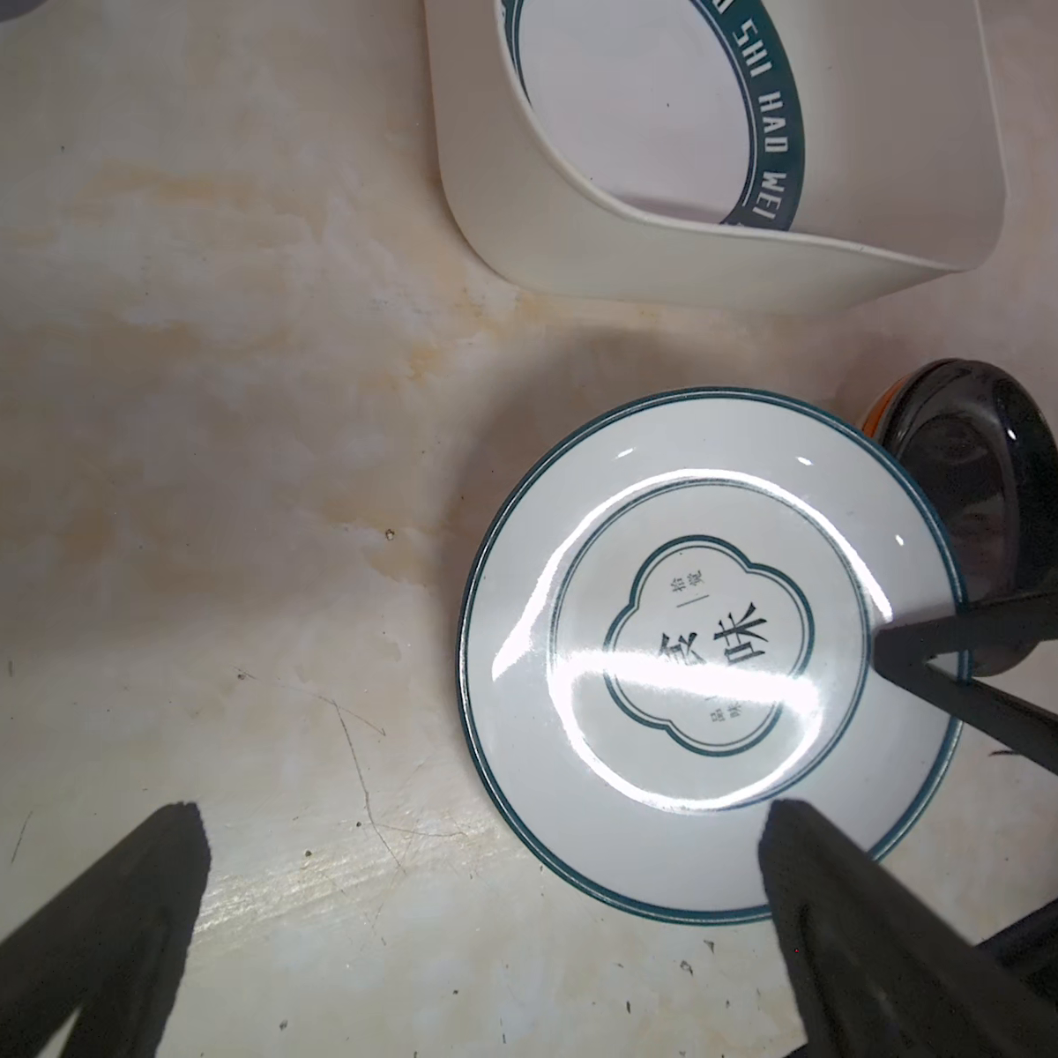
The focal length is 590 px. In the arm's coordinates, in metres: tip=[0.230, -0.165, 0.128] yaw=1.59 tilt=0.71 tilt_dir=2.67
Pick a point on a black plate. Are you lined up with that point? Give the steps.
Black plate: at (979, 512)
Going straight down, the gripper lands at: (338, 716)
Gap right in the image ≈ 0.340 m
Gap up in the image ≈ 0.078 m
Image right, in the arm's axes = (cos(yaw), sin(yaw)) = (cos(1.59), sin(1.59)) = (-0.019, 1.000)
Image up, in the arm's axes = (-sin(yaw), cos(yaw)) = (-1.000, -0.019)
Move = gap right * image right + gap up * image up = 0.340 * (-0.019, 1.000) + 0.078 * (-1.000, -0.019) = (-0.084, 0.339) m
New position = tip + move = (0.230, -0.165) + (-0.084, 0.339) = (0.146, 0.174) m
Length of the move = sqrt((-0.084)^2 + 0.339^2) = 0.349 m
Lined up (within 0.02 m)? 0.349 >= 0.02, so no
